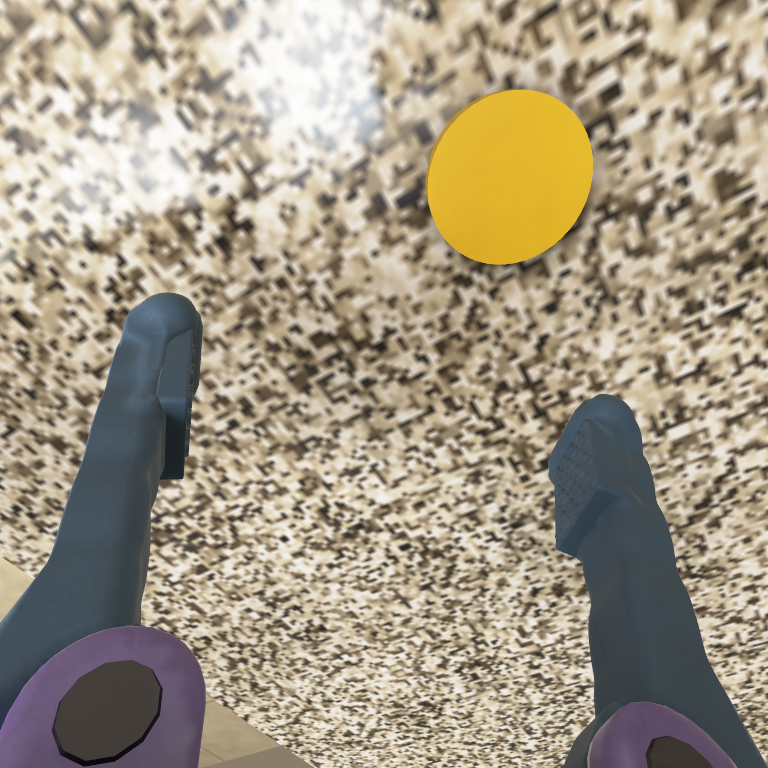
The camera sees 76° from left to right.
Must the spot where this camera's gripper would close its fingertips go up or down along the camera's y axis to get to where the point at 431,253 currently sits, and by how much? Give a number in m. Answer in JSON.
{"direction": "up", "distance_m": 0.049}

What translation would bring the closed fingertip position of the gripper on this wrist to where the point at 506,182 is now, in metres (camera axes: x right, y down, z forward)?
(0.037, -0.065, 0.020)

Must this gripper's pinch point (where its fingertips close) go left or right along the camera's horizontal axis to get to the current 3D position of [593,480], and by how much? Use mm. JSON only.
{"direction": "right", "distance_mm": 44}

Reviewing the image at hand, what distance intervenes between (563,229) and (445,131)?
0.05 metres

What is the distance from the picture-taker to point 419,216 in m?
0.17

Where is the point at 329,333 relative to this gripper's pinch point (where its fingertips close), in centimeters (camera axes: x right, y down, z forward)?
(-2.3, -2.1, 5.8)

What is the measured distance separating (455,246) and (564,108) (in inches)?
1.98

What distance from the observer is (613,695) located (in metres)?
0.08

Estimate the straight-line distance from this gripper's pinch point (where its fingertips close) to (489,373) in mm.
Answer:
79

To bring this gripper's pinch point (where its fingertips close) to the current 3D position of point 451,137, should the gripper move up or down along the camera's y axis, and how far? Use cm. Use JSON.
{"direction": "up", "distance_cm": 7.7}

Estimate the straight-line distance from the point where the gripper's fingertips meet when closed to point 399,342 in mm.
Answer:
63

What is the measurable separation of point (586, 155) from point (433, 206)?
49 mm

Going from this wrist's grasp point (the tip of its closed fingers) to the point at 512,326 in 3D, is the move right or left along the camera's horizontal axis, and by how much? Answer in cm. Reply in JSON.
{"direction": "right", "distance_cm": 4.9}

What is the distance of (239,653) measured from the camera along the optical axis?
314 mm

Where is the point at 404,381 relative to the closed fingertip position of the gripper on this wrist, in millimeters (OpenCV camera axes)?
(7, -2, 69)

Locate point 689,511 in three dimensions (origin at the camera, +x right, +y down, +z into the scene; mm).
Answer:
(152, 64, 243)

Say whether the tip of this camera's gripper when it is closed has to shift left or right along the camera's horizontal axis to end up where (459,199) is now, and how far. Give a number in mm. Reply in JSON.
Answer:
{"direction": "right", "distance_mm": 23}

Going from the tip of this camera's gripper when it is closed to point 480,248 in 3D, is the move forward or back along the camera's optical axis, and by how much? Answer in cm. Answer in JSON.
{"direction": "forward", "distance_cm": 3.1}

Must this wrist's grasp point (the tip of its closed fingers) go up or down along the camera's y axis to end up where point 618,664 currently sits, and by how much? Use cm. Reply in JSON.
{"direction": "down", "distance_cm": 4.4}

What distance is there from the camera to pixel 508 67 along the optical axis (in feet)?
0.48
